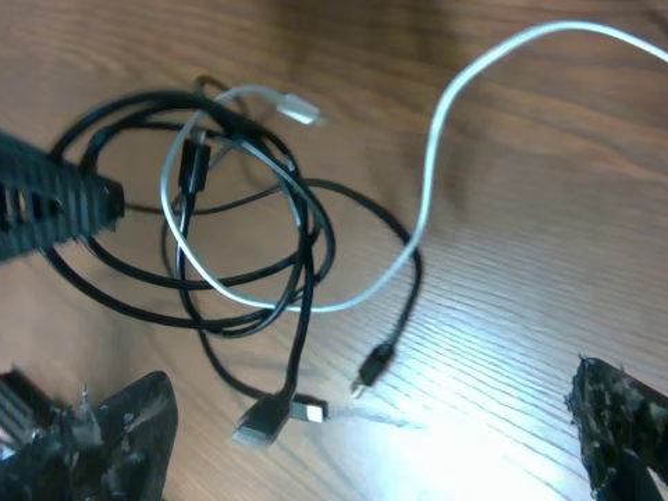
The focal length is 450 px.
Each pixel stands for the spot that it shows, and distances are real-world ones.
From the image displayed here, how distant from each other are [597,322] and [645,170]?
8.1 cm

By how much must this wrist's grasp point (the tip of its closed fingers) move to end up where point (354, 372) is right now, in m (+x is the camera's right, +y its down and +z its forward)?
(0.009, 0.051, 0.221)

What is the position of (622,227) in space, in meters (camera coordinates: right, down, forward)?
(0.148, -0.012, 0.221)

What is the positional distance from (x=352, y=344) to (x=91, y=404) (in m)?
0.35

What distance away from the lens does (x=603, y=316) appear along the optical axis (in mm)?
228

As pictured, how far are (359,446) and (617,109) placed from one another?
262mm

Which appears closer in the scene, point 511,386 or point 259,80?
point 511,386

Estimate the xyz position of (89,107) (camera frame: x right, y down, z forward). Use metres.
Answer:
(-0.253, -0.148, 0.482)

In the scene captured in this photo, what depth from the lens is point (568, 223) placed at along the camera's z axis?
235mm

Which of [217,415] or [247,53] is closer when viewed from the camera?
[247,53]

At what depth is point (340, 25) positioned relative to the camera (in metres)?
0.31

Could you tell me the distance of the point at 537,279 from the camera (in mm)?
245

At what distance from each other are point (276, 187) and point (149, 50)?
0.660ft

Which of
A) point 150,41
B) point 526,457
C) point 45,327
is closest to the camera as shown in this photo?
point 526,457

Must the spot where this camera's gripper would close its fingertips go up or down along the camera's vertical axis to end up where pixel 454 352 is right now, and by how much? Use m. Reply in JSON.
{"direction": "down", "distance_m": 0.029}

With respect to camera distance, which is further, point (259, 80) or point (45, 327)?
point (45, 327)

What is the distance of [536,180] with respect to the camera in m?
0.24

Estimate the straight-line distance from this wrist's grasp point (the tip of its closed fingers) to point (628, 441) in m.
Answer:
0.05

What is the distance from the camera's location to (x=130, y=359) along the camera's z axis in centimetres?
46.3

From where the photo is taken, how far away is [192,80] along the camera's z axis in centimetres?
39.3

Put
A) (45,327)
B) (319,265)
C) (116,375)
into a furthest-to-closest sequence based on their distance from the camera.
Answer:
1. (45,327)
2. (116,375)
3. (319,265)

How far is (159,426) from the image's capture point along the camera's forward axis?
10.0cm

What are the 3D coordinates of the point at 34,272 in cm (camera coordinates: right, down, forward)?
(-36.0, 2.6, 56.3)

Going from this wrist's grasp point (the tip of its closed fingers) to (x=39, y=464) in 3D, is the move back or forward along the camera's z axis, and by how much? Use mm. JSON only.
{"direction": "back", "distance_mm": 28}

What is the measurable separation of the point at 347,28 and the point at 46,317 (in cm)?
48.4

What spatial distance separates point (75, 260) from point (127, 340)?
0.392 ft

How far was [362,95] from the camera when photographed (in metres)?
0.30
